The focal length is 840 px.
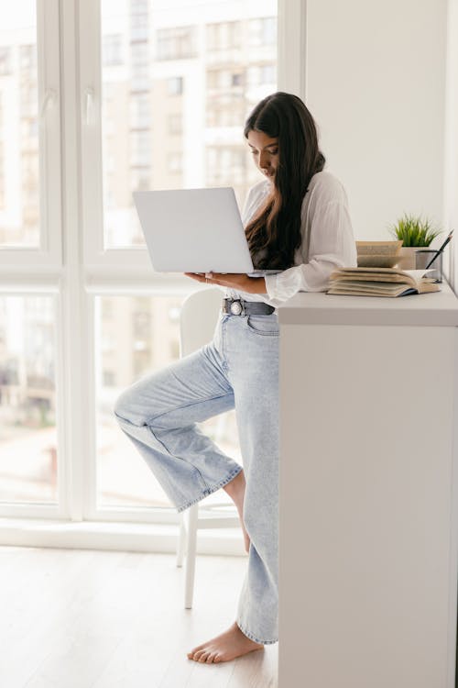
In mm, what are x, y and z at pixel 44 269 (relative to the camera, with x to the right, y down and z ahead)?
(-642, -260, 2922)

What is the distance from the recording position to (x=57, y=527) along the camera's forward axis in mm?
2918

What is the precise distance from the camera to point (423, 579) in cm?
142

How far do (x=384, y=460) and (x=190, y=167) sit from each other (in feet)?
5.53

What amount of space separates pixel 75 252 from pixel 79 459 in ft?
2.37

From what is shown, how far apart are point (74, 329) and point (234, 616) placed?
1.13 metres

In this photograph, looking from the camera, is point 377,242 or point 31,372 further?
point 31,372

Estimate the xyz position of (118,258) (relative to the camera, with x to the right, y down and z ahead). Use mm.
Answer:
(-377, -293, 2869)

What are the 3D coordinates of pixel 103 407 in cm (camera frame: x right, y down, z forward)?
(-45, 23, 300)

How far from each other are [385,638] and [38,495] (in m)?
1.88

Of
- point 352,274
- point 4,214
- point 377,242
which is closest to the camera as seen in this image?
point 352,274

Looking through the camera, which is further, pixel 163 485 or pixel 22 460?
pixel 22 460

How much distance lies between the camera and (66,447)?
9.80ft

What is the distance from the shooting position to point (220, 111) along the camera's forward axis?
9.27ft

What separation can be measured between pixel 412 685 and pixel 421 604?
152 millimetres

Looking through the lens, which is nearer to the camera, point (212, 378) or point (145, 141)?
point (212, 378)

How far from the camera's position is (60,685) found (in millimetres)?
1984

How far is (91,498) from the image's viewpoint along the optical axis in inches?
118

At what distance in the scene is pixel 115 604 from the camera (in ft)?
7.97

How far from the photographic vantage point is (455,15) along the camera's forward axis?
2219 mm

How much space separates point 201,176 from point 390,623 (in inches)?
70.4

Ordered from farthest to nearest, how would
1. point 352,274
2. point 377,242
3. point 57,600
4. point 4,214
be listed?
point 4,214 > point 57,600 > point 377,242 > point 352,274

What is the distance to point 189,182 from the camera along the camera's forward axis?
9.37 ft
